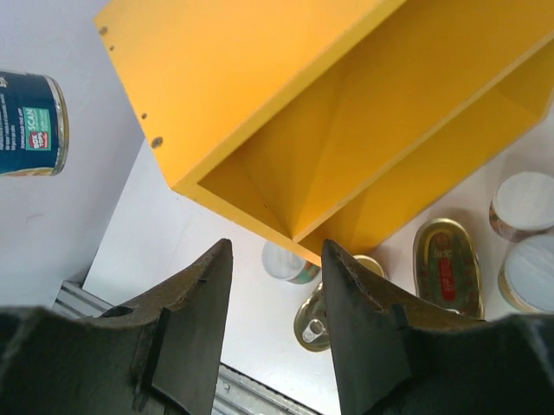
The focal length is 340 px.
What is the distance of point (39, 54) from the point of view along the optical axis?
64.6 centimetres

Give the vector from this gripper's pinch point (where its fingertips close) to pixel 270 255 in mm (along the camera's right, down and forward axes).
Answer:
(-11, 50, 324)

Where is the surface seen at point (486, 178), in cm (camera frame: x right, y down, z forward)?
(27.5, -3.8, 44.5)

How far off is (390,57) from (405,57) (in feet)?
0.049

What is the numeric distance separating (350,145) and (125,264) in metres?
0.555

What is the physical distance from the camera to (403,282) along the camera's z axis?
44.9 cm

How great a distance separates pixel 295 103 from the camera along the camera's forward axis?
0.387m

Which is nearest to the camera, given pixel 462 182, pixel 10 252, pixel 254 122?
pixel 254 122

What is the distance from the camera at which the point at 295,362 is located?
47.7 centimetres

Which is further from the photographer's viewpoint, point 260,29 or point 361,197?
point 361,197

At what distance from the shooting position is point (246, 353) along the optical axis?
20.23 inches

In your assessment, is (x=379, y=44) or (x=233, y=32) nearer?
(x=233, y=32)

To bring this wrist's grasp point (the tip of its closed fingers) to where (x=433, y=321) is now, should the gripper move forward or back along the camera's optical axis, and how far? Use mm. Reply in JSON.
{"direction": "back", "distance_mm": 85}

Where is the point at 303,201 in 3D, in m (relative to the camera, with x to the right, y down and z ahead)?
(0.024, -0.006, 0.340)

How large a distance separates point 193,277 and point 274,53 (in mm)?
148

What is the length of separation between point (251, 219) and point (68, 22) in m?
0.695

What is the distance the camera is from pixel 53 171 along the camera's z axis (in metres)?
0.272

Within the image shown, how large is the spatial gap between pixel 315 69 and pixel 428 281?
31.3cm

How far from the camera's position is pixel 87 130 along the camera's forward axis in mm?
747

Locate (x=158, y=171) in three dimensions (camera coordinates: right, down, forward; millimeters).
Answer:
(-266, -79, 740)

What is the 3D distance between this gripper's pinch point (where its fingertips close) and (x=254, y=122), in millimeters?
79

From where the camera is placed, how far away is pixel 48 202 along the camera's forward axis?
27.83 inches

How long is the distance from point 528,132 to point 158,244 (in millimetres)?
636

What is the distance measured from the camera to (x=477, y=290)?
0.375 metres

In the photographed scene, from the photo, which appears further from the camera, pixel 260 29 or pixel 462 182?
pixel 462 182

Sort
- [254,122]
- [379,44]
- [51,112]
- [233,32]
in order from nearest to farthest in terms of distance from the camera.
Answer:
[254,122] → [233,32] → [51,112] → [379,44]

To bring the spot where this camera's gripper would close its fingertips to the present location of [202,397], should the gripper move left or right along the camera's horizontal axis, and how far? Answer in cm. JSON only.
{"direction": "left", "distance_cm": 1.9}
